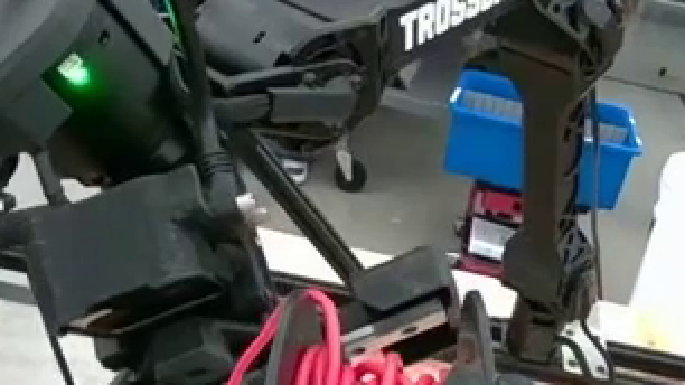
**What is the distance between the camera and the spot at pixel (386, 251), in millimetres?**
It's about 2393 millimetres away.

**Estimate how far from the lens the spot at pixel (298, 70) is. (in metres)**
The depth is 0.310 metres.

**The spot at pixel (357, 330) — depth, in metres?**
It's about 0.245 metres away.

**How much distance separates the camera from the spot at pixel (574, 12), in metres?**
I'd say 0.467 metres.

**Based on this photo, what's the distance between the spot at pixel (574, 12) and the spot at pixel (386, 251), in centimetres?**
approx 195.1 centimetres

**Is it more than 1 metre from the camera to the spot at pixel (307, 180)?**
yes

